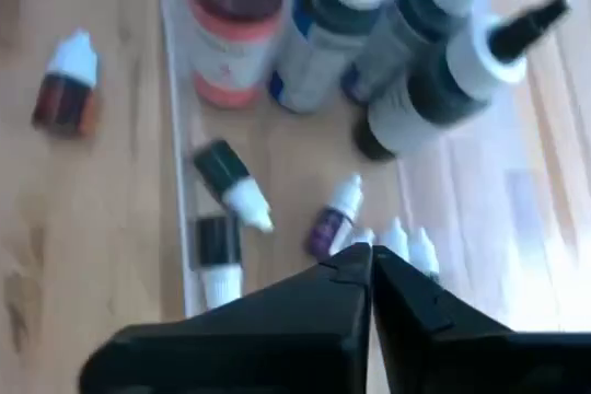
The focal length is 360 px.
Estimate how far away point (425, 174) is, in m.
0.227
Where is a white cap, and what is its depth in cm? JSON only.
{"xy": [74, 60], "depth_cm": 15.6}
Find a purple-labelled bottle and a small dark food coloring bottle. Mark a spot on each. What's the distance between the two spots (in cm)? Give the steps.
Purple-labelled bottle: pixel (332, 228), depth: about 18.3 cm
Small dark food coloring bottle: pixel (473, 65), depth: about 13.1 cm
Gap across the image: about 8.4 cm
Depth gap = 18.3 - 13.1 = 5.2 cm
Total distance = sqrt(gap across the image^2 + depth gap^2) = sqrt(8.4^2 + 5.2^2) = 9.9 cm
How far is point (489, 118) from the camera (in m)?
0.257
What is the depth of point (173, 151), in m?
0.175
